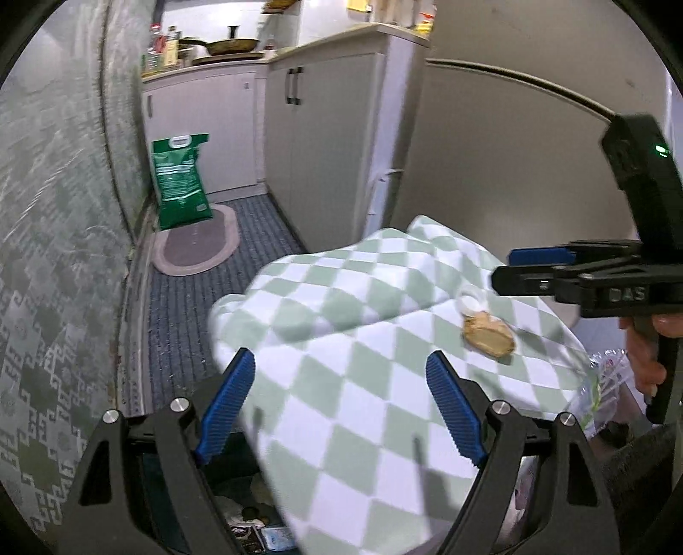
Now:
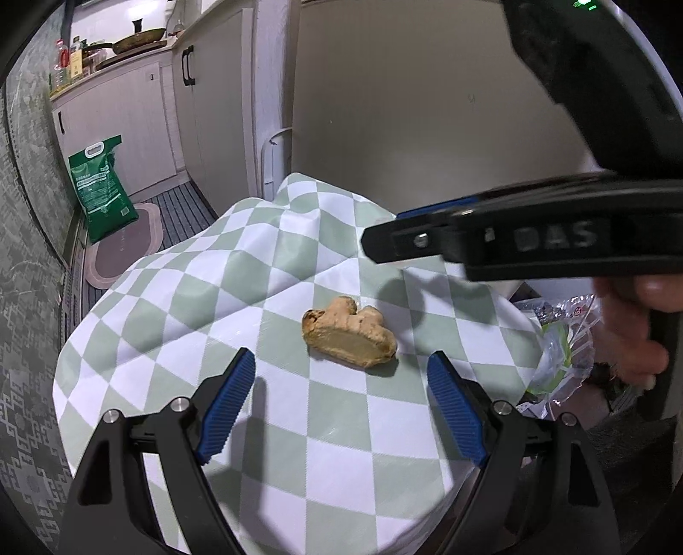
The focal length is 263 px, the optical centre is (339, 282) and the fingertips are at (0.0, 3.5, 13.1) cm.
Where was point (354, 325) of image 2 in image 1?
[498, 328]
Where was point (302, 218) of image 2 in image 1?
[450, 255]
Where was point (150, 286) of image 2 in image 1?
[339, 280]
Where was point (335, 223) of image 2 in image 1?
[468, 262]
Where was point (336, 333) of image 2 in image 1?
[487, 332]
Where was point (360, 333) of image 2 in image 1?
[502, 333]
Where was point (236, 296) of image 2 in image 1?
[416, 301]
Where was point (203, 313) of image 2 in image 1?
[392, 309]
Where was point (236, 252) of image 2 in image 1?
[412, 270]
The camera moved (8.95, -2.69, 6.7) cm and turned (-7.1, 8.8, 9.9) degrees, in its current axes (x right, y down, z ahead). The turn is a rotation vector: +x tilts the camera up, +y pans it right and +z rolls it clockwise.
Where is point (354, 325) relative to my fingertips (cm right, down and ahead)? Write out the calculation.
Same point in image 1: (498, 328)
Lens distortion: too large to triangulate
Estimated depth ≈ 12.5 cm
Right of the camera = (x - centre x) · depth / focal length = (354 - 339) · 12.5 / 263 = 0.7 cm
Down from the camera = (y - centre y) · depth / focal length = (325 - 282) · 12.5 / 263 = 2.0 cm
Offset = (right, down, depth) - fingertips = (0.7, 2.0, 12.5) - (0.0, 3.5, 13.1) = (0.7, -1.5, -0.6) cm
Between the fingers? maybe
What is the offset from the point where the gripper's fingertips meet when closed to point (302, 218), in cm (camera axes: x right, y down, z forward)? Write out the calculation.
Same point in image 1: (450, 255)
Lens distortion: too large to triangulate
Estimated depth ≈ 18.5 cm
Right of the camera = (x - centre x) · depth / focal length = (302 - 339) · 18.5 / 263 = -2.6 cm
Down from the camera = (y - centre y) · depth / focal length = (218 - 282) · 18.5 / 263 = -4.5 cm
Offset = (right, down, depth) - fingertips = (-2.6, -4.5, 18.5) - (0.0, 3.5, 13.1) = (-2.6, -8.0, 5.4) cm
Between the fingers? no
